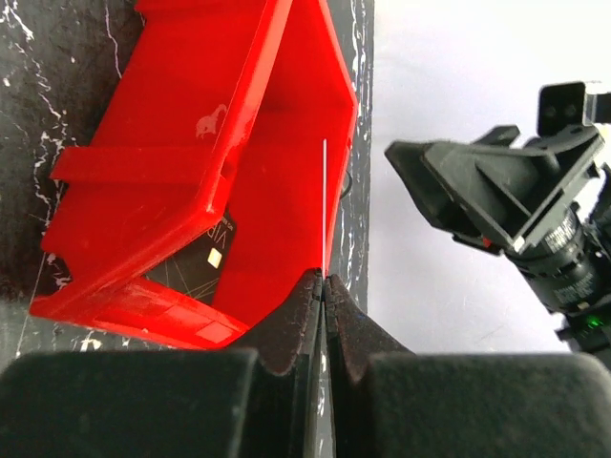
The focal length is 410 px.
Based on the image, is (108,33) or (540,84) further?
(540,84)

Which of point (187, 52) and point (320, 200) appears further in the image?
point (320, 200)

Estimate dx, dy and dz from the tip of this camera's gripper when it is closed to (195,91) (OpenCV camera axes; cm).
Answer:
(-4.9, -7.3, 1.4)

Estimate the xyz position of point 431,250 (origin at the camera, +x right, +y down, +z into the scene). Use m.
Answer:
(0.207, 0.035, 0.665)

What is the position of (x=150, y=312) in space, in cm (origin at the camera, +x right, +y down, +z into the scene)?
(-6.0, 3.2, 16.2)

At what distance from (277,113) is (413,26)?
0.460m

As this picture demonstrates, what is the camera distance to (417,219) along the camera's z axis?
66.6cm

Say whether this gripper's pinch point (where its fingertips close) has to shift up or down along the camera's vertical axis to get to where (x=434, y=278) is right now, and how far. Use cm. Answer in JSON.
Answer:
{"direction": "down", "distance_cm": 6.2}

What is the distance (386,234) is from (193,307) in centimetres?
54.4

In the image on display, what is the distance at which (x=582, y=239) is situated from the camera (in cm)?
29.4

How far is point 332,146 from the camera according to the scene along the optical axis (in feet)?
0.854

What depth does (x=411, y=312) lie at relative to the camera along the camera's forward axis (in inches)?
27.15

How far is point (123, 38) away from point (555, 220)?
0.897 feet

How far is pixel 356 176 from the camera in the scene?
58.2cm

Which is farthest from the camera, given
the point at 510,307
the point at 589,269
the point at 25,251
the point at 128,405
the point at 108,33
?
the point at 510,307

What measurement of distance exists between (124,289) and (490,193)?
0.216m

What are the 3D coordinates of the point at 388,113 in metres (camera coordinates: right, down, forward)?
(0.135, -0.187, 0.660)

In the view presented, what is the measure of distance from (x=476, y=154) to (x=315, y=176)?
0.329ft

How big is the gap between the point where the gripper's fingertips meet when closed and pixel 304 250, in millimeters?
88

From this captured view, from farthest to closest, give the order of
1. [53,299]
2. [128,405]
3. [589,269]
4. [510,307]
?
[510,307], [589,269], [53,299], [128,405]

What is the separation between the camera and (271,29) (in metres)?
0.159

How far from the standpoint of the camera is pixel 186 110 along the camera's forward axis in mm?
160

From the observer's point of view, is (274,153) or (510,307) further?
(510,307)

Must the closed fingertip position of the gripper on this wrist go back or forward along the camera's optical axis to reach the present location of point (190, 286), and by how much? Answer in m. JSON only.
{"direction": "forward", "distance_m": 0.068}

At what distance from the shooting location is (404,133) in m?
0.657

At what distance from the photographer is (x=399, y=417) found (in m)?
0.030

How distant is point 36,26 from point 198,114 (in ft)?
0.221
